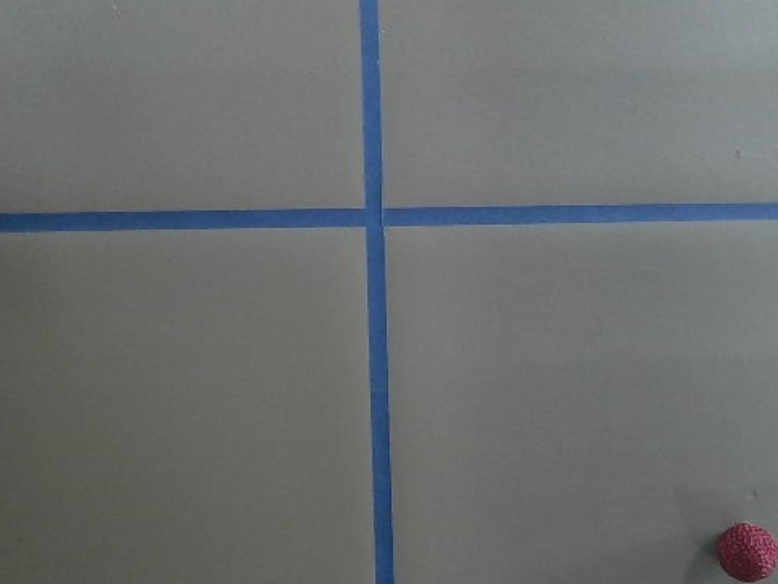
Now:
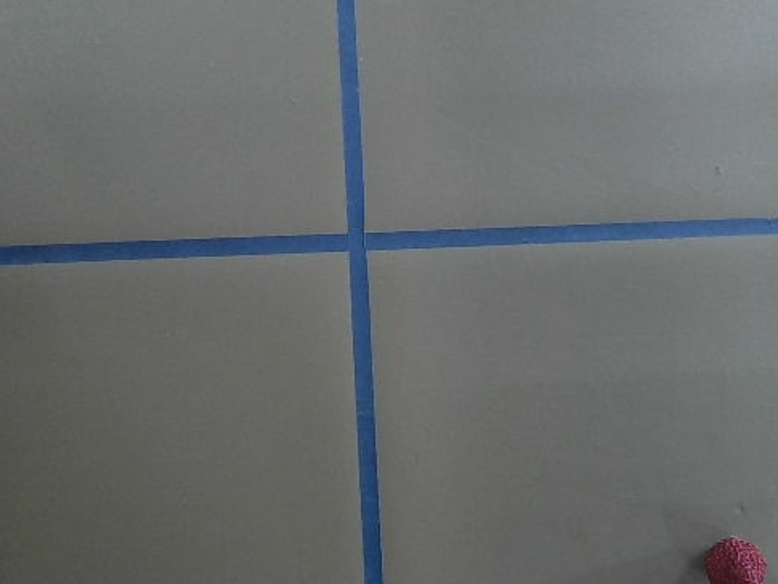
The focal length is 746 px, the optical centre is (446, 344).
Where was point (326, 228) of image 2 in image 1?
[343, 202]
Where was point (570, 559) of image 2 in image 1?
[582, 541]
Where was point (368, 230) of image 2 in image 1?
[385, 205]
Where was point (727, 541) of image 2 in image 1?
[740, 526]
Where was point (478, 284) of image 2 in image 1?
[496, 263]
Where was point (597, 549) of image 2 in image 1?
[609, 532]
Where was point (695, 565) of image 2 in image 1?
[707, 550]
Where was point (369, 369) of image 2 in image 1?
[384, 346]
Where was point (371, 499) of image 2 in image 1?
[383, 477]
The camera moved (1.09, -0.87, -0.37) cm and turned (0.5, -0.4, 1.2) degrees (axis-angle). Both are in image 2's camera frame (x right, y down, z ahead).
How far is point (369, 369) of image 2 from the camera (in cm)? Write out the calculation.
Same point in image 1: (384, 346)
Lens distortion: small
With the camera's turn undone = (384, 346) rotated by (-0.5, 0.4, -1.2) degrees = (389, 354)
Parallax in x = 389 - 369 = 20 px
Pixels from centre = 389 - 446 = -57 px
Depth = (focal length * move right - pixels from centre * move ahead) / parallax = (746 * 1.09 - (-57) * (-0.37)) / 20 = (813.14 - 21.09) / 20 = 792.05 / 20 = 39.6 cm
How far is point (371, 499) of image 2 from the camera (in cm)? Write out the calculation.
Same point in image 1: (383, 477)
Lens distortion: small
With the camera's turn undone = (383, 477) rotated by (-0.5, 0.4, -1.2) degrees = (391, 485)
Parallax in x = 391 - 371 = 20 px
Pixels from centre = 391 - 446 = -55 px
Depth = (focal length * move right - pixels from centre * move ahead) / parallax = (746 * 1.09 - (-55) * (-0.37)) / 20 = (813.14 - 20.35) / 20 = 792.79 / 20 = 39.6 cm
